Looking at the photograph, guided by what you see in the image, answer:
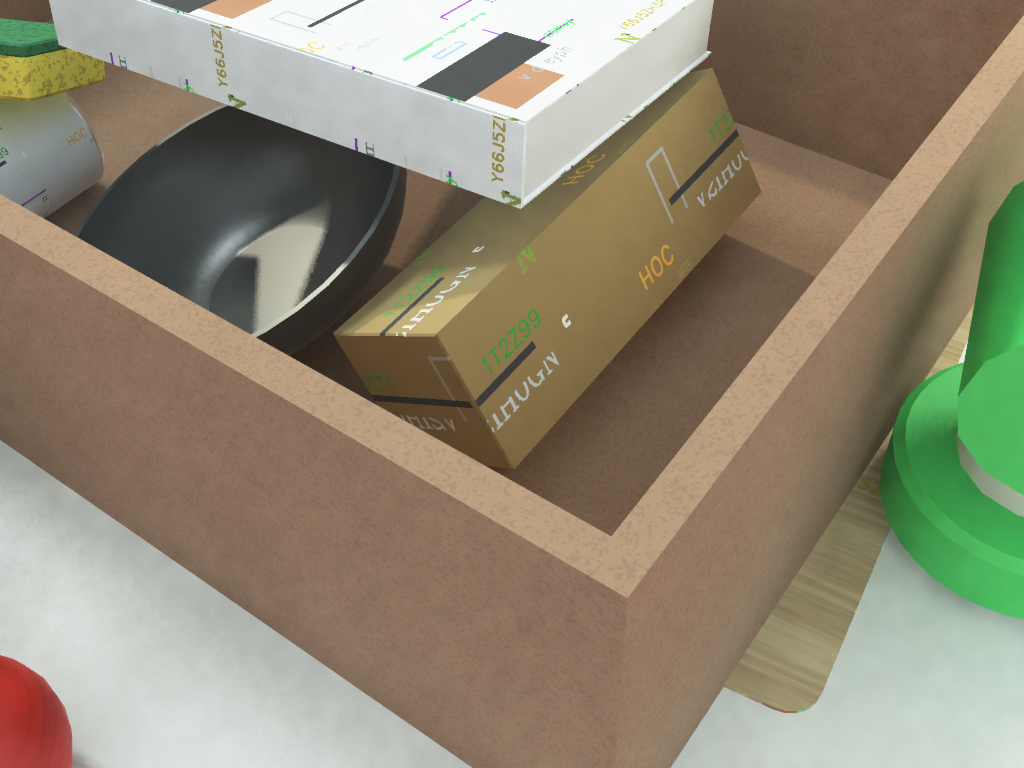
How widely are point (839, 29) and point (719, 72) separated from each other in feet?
0.26

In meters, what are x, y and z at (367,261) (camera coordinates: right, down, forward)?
(-0.060, -0.051, 0.498)

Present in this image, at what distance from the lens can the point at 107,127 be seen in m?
0.69

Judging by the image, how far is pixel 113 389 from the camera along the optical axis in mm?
403

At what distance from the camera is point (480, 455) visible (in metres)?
0.48

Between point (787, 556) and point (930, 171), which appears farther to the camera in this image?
point (787, 556)

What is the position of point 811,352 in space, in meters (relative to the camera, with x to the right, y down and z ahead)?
(0.083, -0.009, 0.328)

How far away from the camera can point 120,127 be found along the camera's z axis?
69.1 centimetres

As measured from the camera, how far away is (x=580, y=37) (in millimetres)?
483

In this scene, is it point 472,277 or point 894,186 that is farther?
point 472,277

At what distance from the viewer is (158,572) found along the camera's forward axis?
49.0 cm

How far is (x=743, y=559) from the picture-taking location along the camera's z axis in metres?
0.37

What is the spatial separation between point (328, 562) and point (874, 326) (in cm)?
19.3

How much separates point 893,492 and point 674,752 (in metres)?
0.14

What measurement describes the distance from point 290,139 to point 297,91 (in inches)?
5.07

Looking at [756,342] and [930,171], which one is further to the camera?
[756,342]

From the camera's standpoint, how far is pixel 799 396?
0.34 meters
